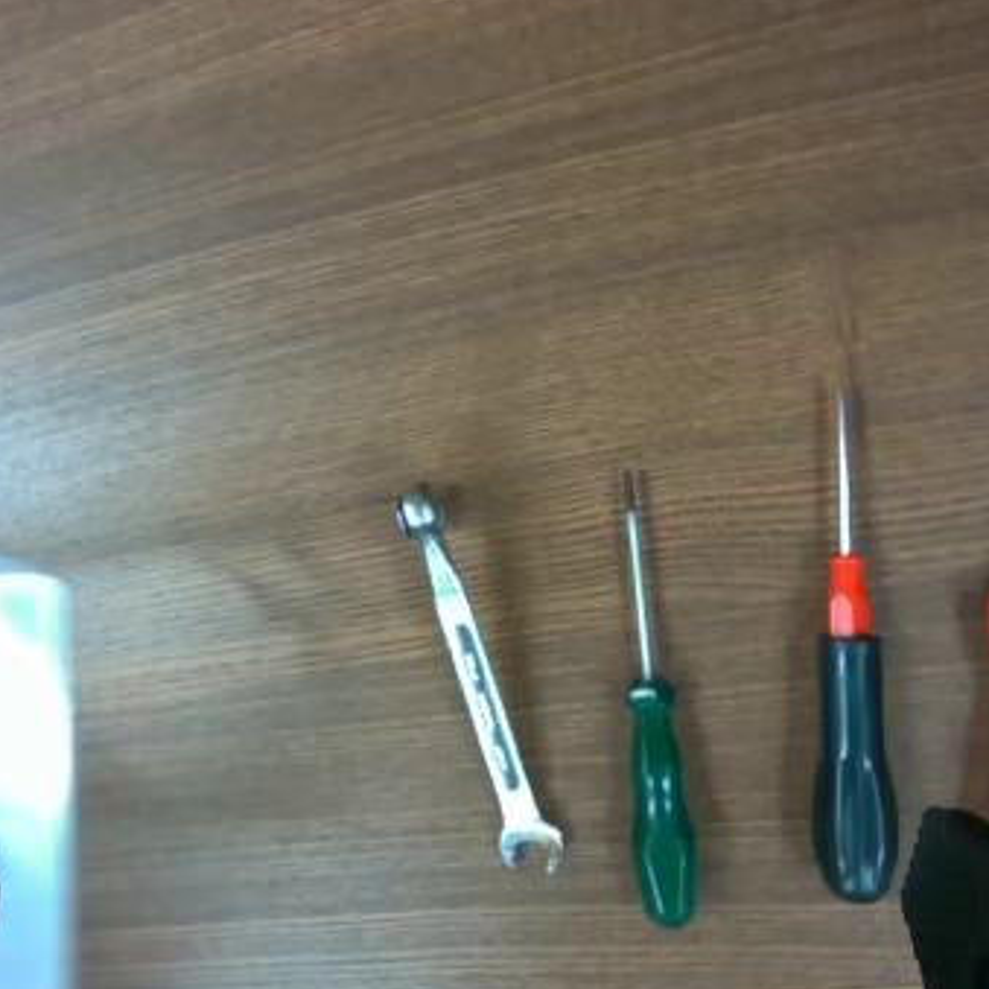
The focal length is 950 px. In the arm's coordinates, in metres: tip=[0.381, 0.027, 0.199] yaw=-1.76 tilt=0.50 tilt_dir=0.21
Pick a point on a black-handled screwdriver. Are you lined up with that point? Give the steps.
Black-handled screwdriver: at (853, 806)
Going straight down, the gripper lands at: (586, 629)
Gap right in the picture: about 0.076 m
Gap up in the picture: about -0.046 m
Picture right, in the arm's axes = (cos(yaw), sin(yaw)) = (cos(-1.76), sin(-1.76)) = (-0.188, -0.982)
Picture up, in the arm's axes = (-sin(yaw), cos(yaw)) = (0.982, -0.188)
Move = gap right * picture right + gap up * picture up = 0.076 * (-0.188, -0.982) + (-0.046) * (0.982, -0.188) = (-0.059, -0.066) m
Target = tip + move = (0.381, 0.027) + (-0.059, -0.066) = (0.322, -0.039) m
Distance to move = sqrt((-0.059)^2 + (-0.066)^2) = 0.089 m
Lined up (within 0.02 m)? 0.089 >= 0.02, so no
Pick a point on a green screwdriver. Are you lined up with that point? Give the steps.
Green screwdriver: at (666, 830)
Going straight down, the gripper lands at: (586, 629)
Gap right in the picture: about 0.024 m
Gap up in the picture: about -0.056 m
Picture right, in the arm's axes = (cos(yaw), sin(yaw)) = (cos(-1.76), sin(-1.76)) = (-0.188, -0.982)
Picture up, in the arm's axes = (-sin(yaw), cos(yaw)) = (0.982, -0.188)
Move = gap right * picture right + gap up * picture up = 0.024 * (-0.188, -0.982) + (-0.056) * (0.982, -0.188) = (-0.060, -0.013) m
Target = tip + move = (0.381, 0.027) + (-0.060, -0.013) = (0.321, 0.014) m
Distance to move = sqrt((-0.060)^2 + (-0.013)^2) = 0.061 m
Lined up (within 0.02 m)? 0.061 >= 0.02, so no
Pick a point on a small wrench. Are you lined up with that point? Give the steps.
Small wrench: at (529, 830)
Going straight down, the gripper lands at: (586, 629)
Gap right in the picture: about -0.018 m
Gap up in the picture: about -0.062 m
Picture right, in the arm's axes = (cos(yaw), sin(yaw)) = (cos(-1.76), sin(-1.76)) = (-0.188, -0.982)
Picture up, in the arm's axes = (-sin(yaw), cos(yaw)) = (0.982, -0.188)
Move = gap right * picture right + gap up * picture up = -0.018 * (-0.188, -0.982) + (-0.062) * (0.982, -0.188) = (-0.058, 0.029) m
Target = tip + move = (0.381, 0.027) + (-0.058, 0.029) = (0.323, 0.056) m
Distance to move = sqrt((-0.058)^2 + 0.029^2) = 0.065 m
Lined up (within 0.02 m)? 0.065 >= 0.02, so no
